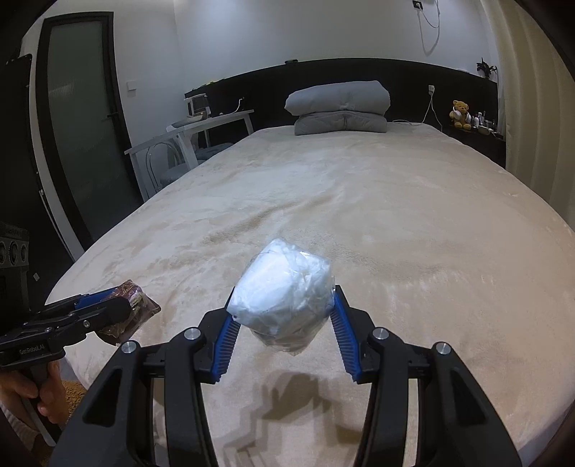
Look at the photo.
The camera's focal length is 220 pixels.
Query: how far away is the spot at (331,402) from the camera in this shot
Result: 155 mm
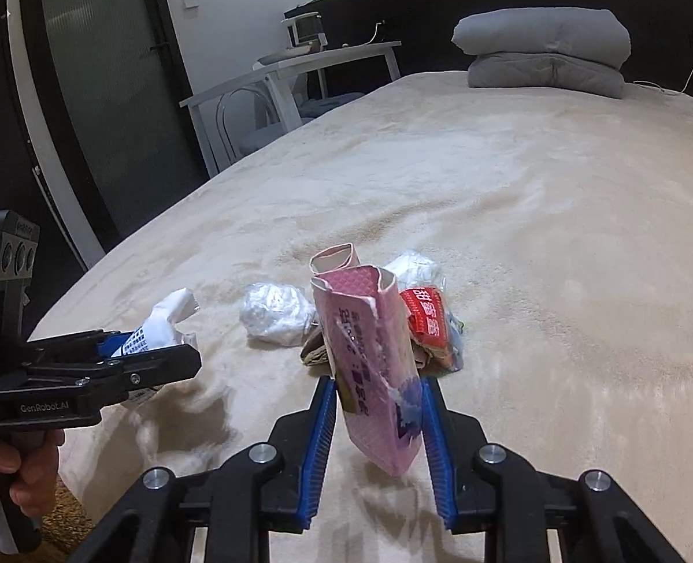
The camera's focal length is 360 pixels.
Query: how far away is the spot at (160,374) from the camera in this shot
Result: 160 mm
